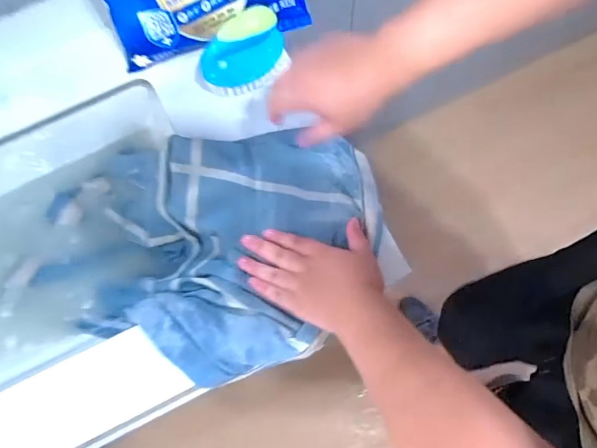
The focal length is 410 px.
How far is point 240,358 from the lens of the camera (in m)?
0.452

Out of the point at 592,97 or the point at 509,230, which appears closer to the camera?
the point at 592,97

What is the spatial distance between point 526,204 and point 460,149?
0.255 m

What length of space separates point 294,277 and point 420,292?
0.921 meters

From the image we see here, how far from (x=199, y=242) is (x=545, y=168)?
106.3 centimetres

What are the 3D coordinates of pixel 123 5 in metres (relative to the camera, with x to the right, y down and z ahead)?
(-0.197, -0.245, 0.491)

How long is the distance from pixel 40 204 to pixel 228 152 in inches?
12.08

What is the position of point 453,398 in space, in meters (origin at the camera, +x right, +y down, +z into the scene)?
(0.104, 0.117, 0.266)

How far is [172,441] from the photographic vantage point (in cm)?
113.3

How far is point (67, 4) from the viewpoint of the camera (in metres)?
0.575

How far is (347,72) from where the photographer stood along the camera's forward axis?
387mm

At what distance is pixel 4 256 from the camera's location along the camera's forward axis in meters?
0.578

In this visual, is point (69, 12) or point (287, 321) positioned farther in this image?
point (69, 12)

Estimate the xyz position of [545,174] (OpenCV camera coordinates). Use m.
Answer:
(0.711, -0.139, 1.184)

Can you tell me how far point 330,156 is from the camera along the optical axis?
1.701ft

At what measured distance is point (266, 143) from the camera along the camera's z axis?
526 millimetres

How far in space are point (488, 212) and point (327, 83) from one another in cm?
101.9

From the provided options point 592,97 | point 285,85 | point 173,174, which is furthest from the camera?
point 592,97

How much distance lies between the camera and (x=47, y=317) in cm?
55.1

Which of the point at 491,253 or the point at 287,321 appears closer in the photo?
the point at 287,321

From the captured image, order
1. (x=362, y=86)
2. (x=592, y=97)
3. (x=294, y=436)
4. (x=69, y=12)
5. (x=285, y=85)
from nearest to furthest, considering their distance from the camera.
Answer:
(x=362, y=86) < (x=285, y=85) < (x=69, y=12) < (x=592, y=97) < (x=294, y=436)

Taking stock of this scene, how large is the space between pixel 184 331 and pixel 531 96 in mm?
1096

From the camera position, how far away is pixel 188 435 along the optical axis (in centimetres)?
115.0
